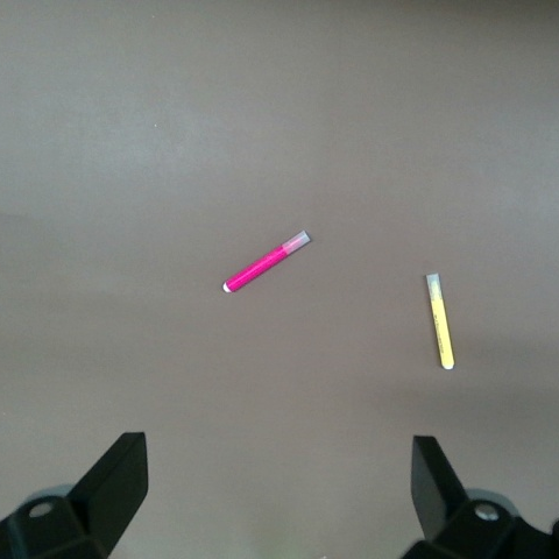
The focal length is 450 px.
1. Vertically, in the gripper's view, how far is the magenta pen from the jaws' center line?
5.7cm up
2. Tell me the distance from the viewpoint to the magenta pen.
59.6cm
